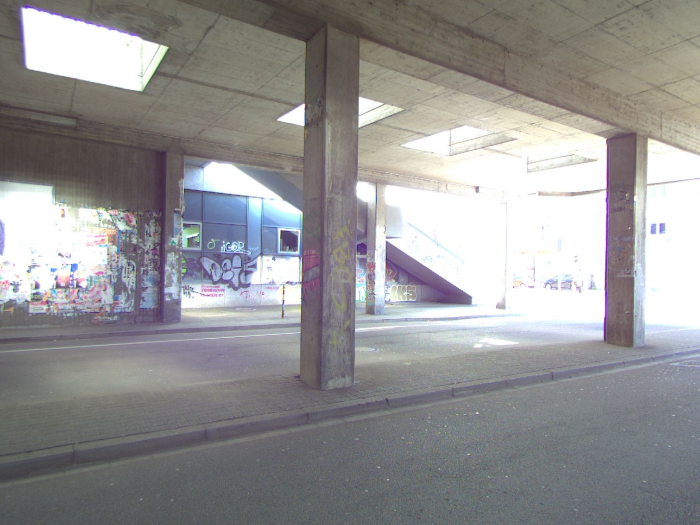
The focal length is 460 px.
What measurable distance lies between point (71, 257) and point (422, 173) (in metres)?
11.9

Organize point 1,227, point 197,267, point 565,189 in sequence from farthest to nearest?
1. point 565,189
2. point 197,267
3. point 1,227

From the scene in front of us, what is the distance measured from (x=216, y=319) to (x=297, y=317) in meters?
7.52

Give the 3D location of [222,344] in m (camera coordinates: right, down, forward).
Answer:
(-2.47, 1.52, 8.61)

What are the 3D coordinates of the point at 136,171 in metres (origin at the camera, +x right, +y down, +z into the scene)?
(-5.62, -2.30, 11.71)

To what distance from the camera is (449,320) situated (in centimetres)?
1398

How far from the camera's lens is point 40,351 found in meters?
7.57

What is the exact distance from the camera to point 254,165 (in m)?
13.9

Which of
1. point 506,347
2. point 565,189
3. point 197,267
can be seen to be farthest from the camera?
point 565,189

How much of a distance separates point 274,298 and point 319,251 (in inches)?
509

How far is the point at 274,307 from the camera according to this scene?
16.2 metres

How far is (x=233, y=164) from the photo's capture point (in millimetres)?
15298

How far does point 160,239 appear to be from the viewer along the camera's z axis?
11.9 metres

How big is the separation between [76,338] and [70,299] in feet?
6.87

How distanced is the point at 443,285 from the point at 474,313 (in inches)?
187

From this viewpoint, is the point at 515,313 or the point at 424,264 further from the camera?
the point at 424,264

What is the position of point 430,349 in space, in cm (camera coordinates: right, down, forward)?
(146, 154, 850)

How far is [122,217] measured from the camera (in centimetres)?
1153

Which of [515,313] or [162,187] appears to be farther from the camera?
[515,313]

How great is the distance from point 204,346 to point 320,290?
4.21 metres

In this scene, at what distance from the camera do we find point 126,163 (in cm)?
1159

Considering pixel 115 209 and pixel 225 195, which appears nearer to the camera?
pixel 115 209

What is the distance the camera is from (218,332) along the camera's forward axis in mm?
10540
